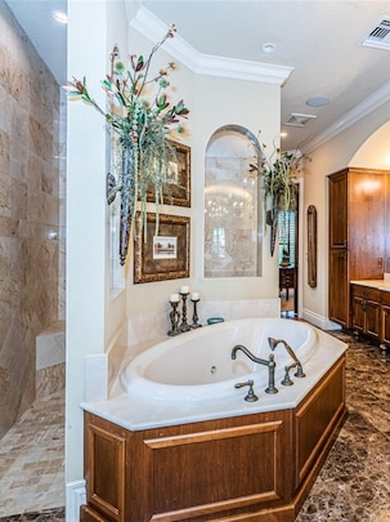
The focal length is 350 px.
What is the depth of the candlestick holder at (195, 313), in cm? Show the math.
Edges: (196, 294), (196, 328)
Physical size ≈ 30.4 cm
Size in the image = 328 - 294 = 34 px
Depth = focal length * physical size / size in the image = 350 * 30.4 / 34 = 312.9 cm
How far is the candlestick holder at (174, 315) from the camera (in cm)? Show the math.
Edges: (173, 300), (173, 336)
Physical size ≈ 30.2 cm
Size in the image = 336 - 300 = 36 px
Depth = focal length * physical size / size in the image = 350 * 30.2 / 36 = 293.6 cm
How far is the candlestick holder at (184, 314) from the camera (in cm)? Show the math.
Edges: (185, 293), (185, 331)
Physical size ≈ 33.5 cm
Size in the image = 331 - 293 = 38 px
Depth = focal length * physical size / size in the image = 350 * 33.5 / 38 = 308.6 cm
